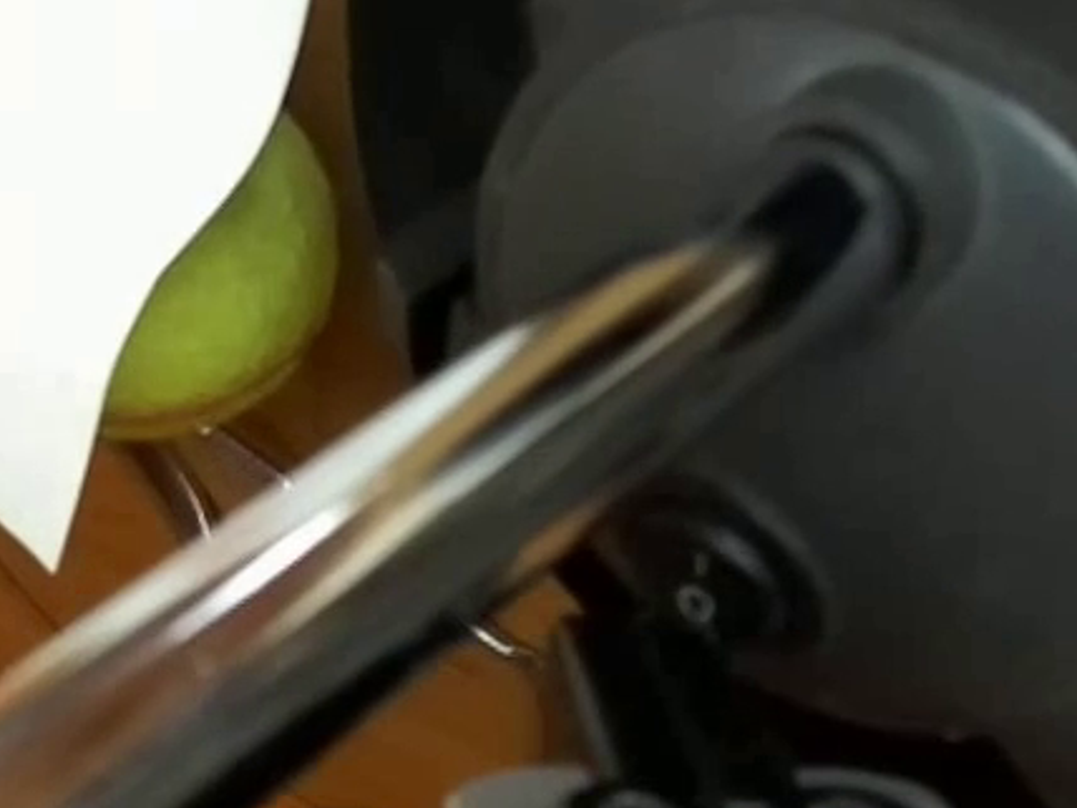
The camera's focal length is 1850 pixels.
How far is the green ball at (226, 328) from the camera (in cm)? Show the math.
Physical size: about 5.5 cm
Edge pixels: (161, 449), (319, 159)
Size in the image = sqrt((319 - 161)^2 + (449 - 159)^2) = 330 px
Distance from the camera = focal length * physical size / size in the image = 1850 * 5.5 / 330 = 30.8 cm
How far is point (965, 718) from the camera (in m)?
0.165
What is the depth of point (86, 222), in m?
0.267
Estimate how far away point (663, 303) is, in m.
0.123
